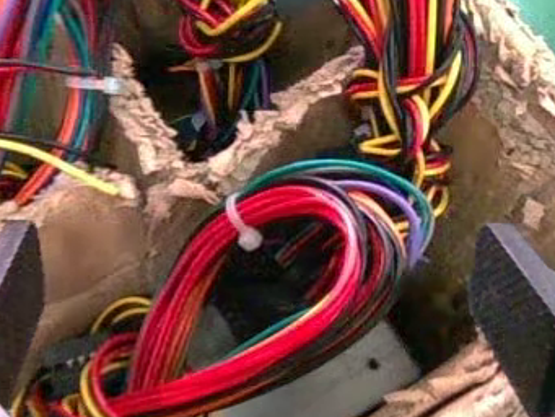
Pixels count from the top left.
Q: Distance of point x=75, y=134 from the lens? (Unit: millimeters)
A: 182 mm
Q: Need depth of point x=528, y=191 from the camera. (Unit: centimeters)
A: 19.6 cm
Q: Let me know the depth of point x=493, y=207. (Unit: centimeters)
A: 20.9 cm
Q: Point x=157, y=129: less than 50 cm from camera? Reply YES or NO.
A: YES
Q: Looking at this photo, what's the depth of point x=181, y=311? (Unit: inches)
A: 7.3 in
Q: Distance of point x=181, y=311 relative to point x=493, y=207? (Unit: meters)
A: 0.094 m
